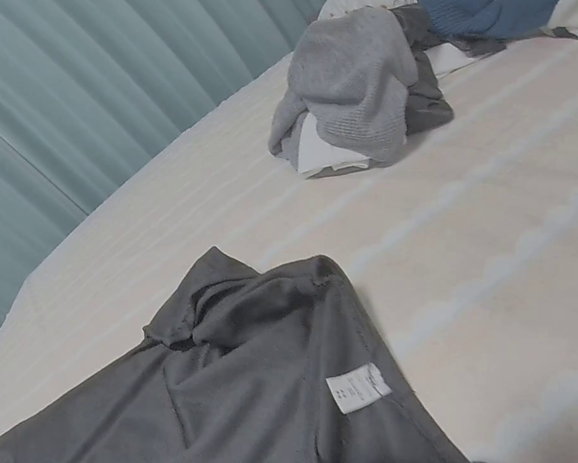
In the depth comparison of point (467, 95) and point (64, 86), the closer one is point (467, 95).
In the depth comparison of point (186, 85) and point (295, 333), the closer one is point (295, 333).
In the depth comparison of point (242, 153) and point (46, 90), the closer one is point (242, 153).
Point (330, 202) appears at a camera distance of 0.33 m.
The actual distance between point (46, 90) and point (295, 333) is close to 1.53 m.
